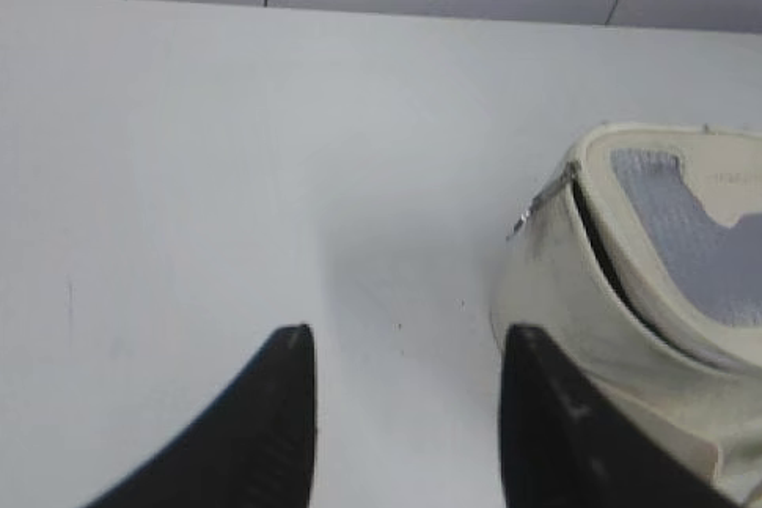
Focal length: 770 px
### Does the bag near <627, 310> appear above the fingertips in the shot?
Yes.

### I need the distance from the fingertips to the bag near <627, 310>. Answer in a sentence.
The straight-line distance between the gripper tips and the bag near <627, 310> is 246 mm.

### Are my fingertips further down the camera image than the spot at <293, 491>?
No.

